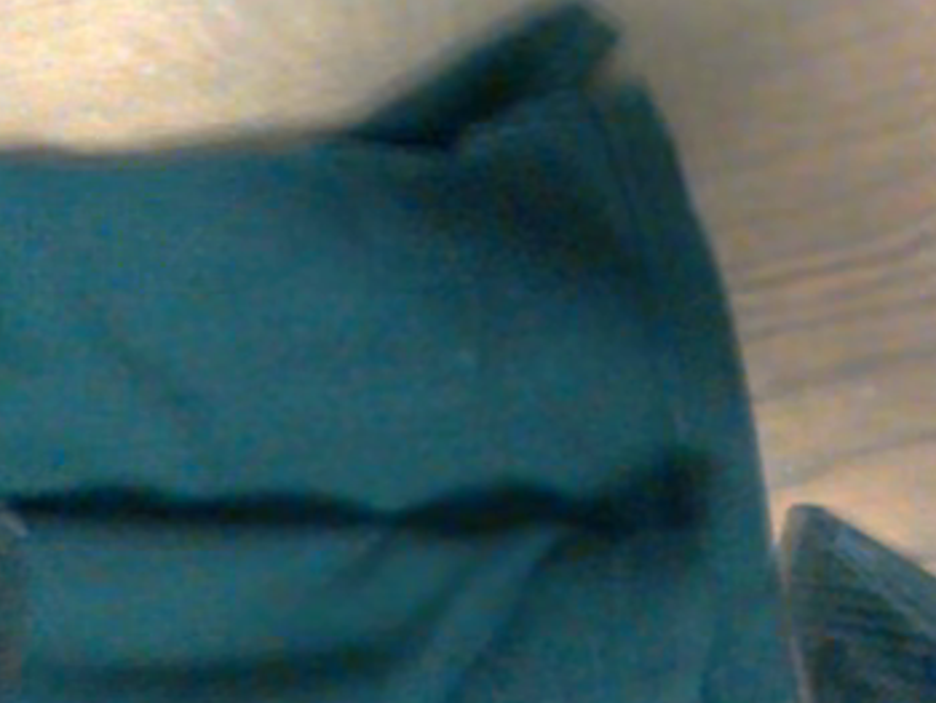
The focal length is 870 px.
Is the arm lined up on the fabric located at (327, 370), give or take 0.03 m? no
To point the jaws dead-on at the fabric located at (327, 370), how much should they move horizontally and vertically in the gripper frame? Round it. left by 0.02 m, then down by 0.04 m
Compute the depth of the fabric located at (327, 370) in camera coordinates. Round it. approximately 0.21 m
